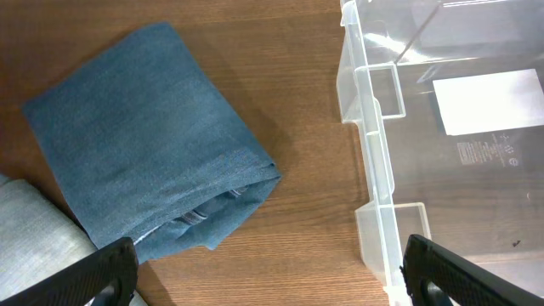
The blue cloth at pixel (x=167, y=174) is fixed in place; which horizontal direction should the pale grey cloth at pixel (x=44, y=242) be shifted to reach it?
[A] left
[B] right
[B]
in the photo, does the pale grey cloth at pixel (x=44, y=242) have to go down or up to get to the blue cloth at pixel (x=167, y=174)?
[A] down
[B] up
[B]
